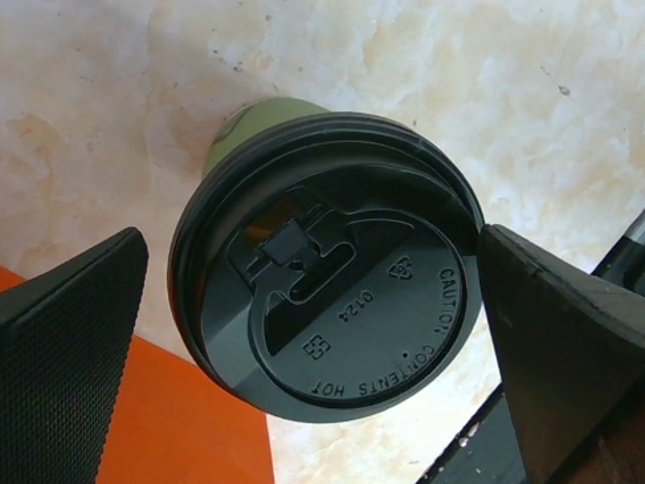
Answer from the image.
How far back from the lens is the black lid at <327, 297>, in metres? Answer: 0.140 metres
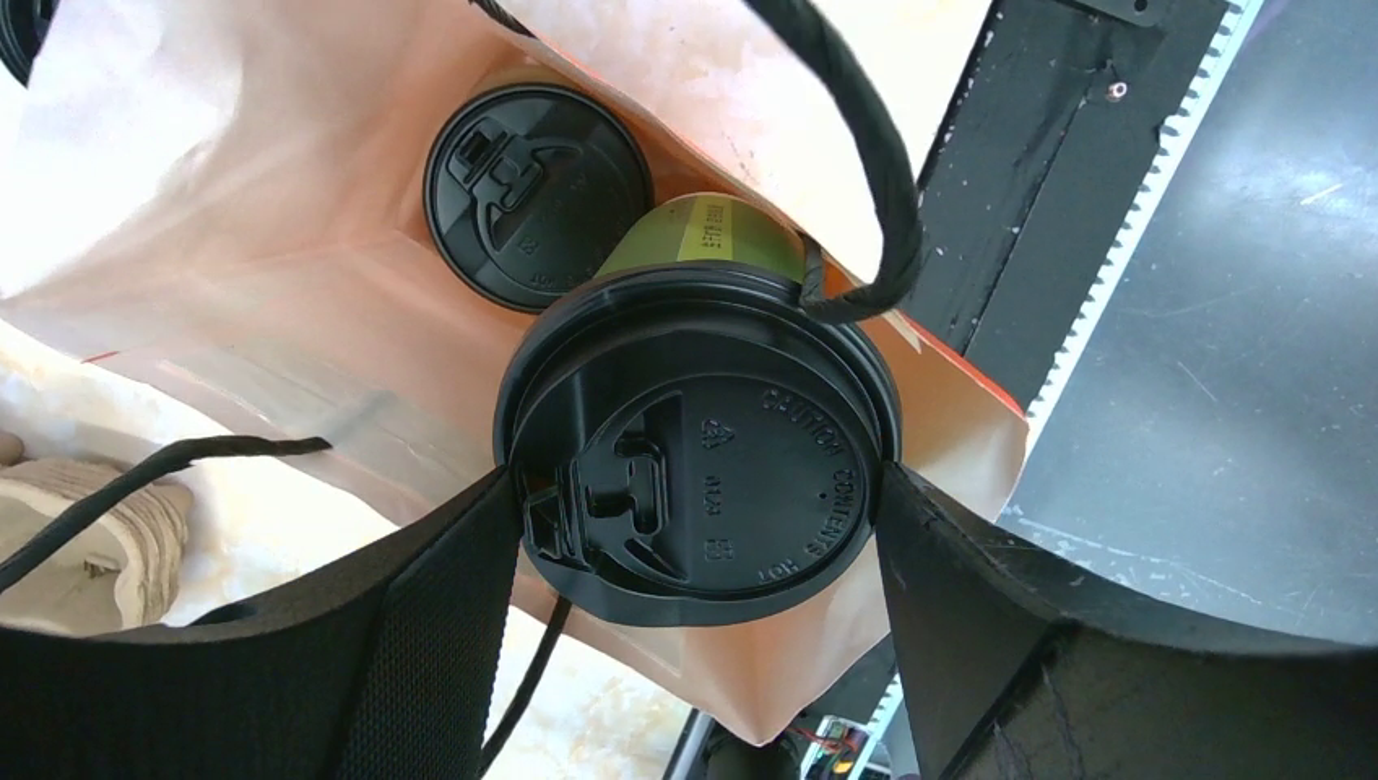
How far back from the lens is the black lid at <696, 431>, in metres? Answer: 0.138 metres
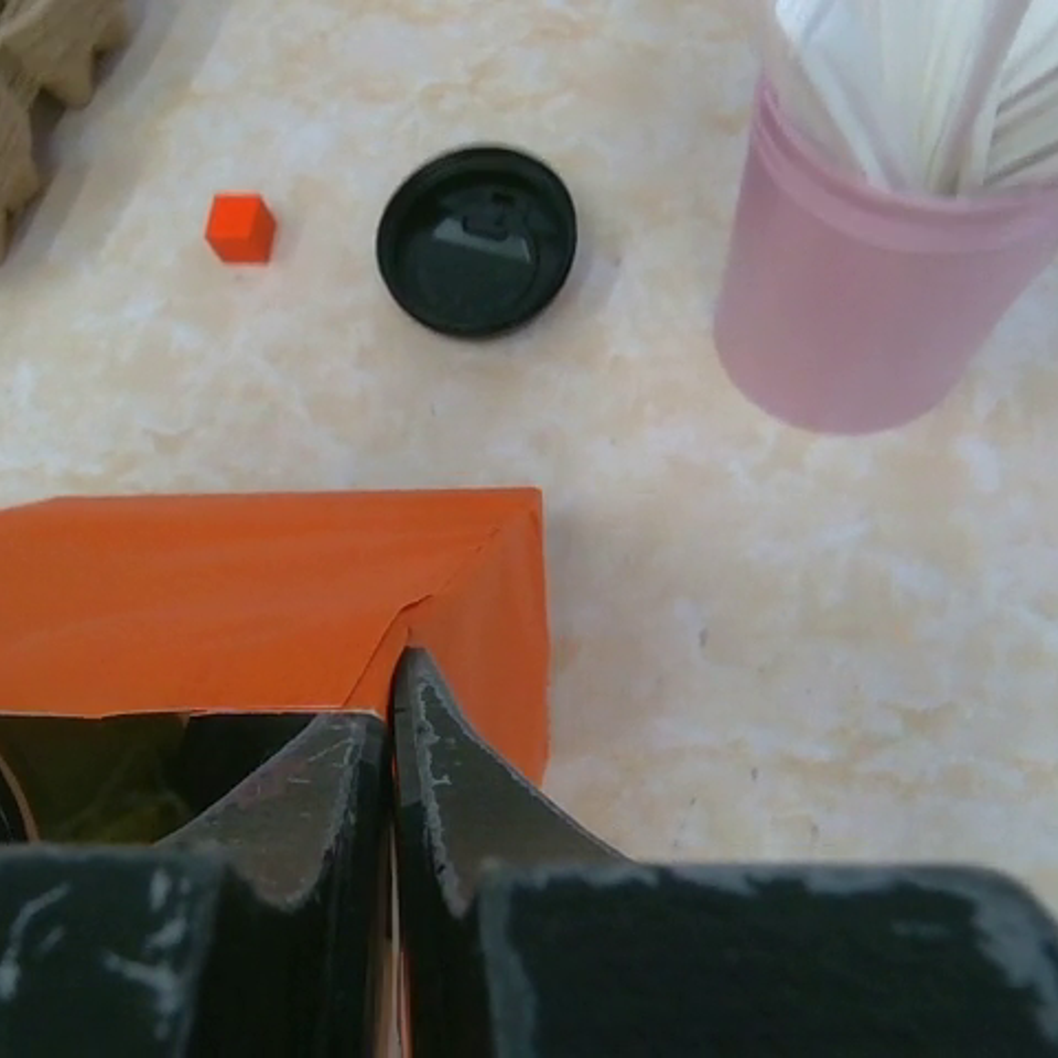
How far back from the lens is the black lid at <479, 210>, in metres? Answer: 0.451 metres
